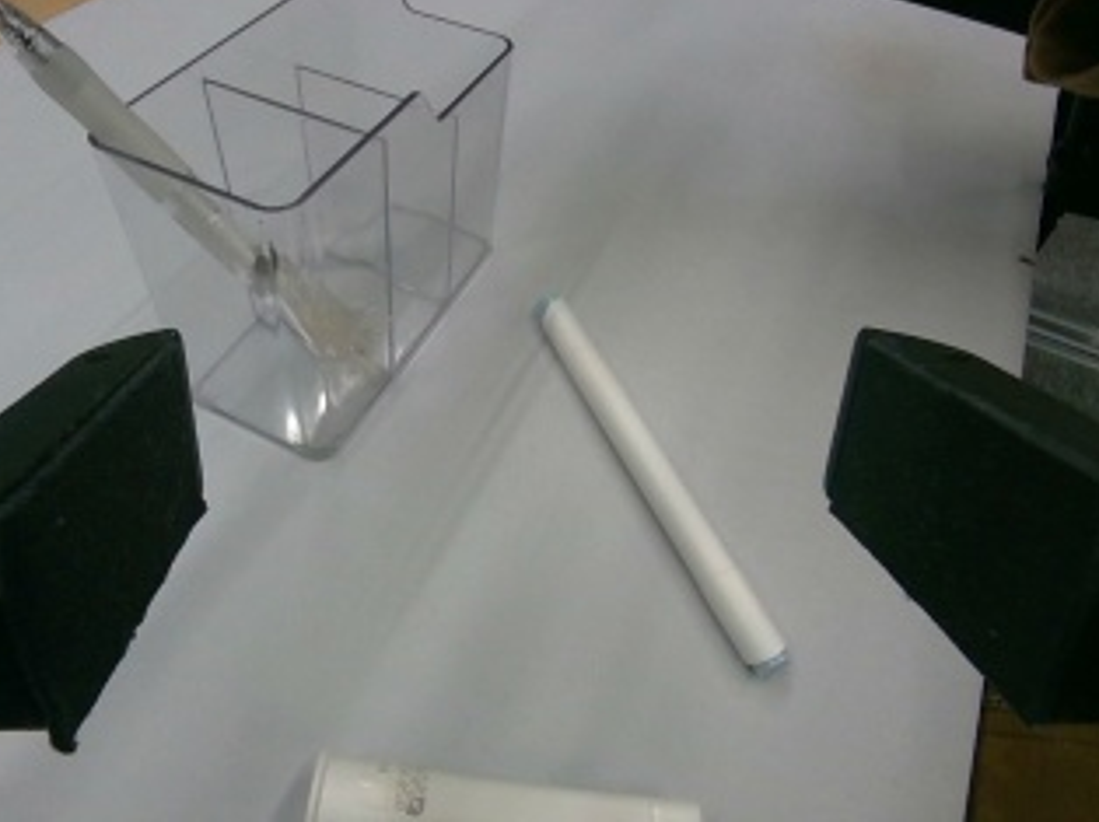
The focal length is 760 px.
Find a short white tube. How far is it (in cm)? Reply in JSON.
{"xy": [722, 585], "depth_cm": 21.7}
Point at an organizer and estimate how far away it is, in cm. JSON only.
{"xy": [264, 127], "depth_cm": 21.2}
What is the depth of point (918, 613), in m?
0.23
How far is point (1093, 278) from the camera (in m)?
1.27
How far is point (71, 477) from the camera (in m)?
0.07
